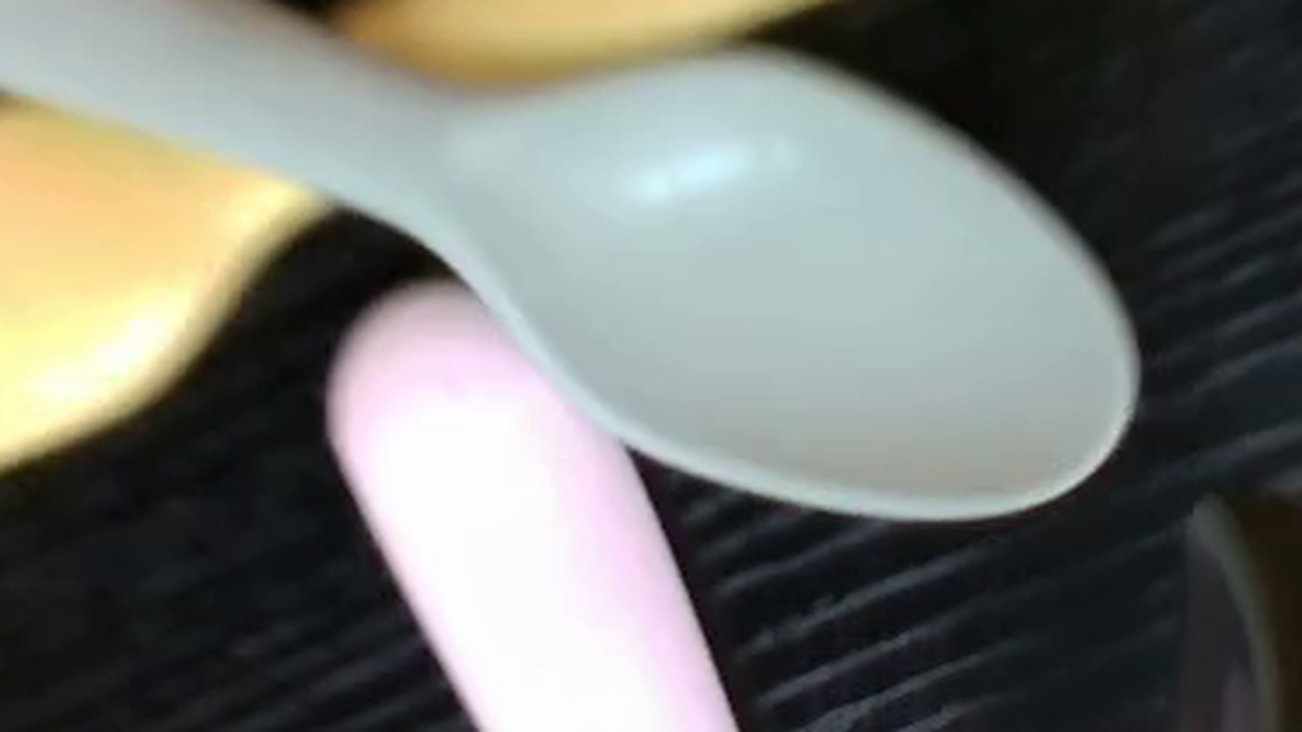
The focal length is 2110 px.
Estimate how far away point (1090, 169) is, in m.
0.175
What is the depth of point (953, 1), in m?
0.173
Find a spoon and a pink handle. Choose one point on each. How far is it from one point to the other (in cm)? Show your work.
Spoon: at (771, 271), depth ≈ 17.4 cm
Pink handle: at (516, 523), depth ≈ 17.7 cm
Gap across the image ≈ 3.0 cm
Depth gap = 17.7 - 17.4 = 0.3 cm
Distance = √(gap across the image² + depth gap²) = √(3.0² + 0.3²) = 3.0 cm
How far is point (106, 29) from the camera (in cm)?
17.7
